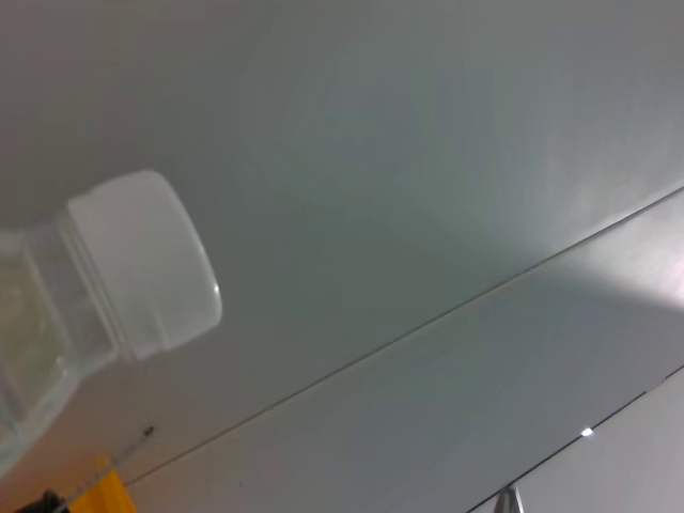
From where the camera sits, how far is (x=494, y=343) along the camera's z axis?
733mm

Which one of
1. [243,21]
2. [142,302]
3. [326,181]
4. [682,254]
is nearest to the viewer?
[142,302]

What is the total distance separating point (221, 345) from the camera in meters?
0.526

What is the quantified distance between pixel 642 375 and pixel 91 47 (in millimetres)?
913

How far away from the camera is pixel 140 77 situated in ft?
1.274

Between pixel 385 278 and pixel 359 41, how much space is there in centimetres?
21.7

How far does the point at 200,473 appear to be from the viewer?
58.9 centimetres

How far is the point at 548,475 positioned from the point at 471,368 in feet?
1.051

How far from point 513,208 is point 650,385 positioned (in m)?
0.561

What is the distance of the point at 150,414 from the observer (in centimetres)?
52.3

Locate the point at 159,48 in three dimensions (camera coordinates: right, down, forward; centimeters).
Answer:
(-10.3, -12.4, 38.6)

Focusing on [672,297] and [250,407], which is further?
[672,297]

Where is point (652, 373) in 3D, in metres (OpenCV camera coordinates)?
(0.487, 0.176, 1.007)

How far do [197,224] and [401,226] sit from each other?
18.8 centimetres

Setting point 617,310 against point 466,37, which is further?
point 617,310

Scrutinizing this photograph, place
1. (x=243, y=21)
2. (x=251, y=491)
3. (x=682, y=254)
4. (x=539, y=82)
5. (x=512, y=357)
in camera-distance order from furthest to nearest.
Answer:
(x=682, y=254) > (x=512, y=357) > (x=251, y=491) > (x=539, y=82) > (x=243, y=21)

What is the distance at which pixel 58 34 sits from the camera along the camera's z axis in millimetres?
355

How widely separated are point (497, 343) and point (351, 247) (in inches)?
10.87

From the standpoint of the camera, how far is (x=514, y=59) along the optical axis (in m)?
0.536

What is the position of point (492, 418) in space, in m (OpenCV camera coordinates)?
(0.196, 0.199, 0.816)

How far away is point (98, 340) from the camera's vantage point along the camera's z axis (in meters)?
0.112

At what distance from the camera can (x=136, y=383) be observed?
0.500 metres

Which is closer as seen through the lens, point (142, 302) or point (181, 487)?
point (142, 302)
